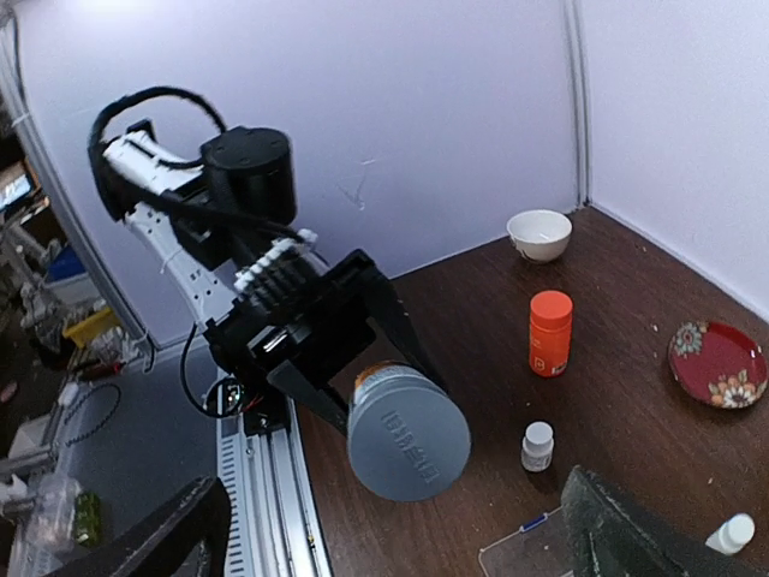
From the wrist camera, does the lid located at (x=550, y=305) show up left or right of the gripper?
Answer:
right
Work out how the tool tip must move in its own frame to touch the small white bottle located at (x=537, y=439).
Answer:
right 0.147 meters, down 0.207 meters, forward 0.220 meters
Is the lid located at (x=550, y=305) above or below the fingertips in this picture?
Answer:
above
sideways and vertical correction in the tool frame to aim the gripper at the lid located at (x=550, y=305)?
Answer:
right 0.188 meters, down 0.120 meters
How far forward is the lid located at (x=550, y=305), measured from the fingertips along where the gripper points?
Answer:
0.349 meters
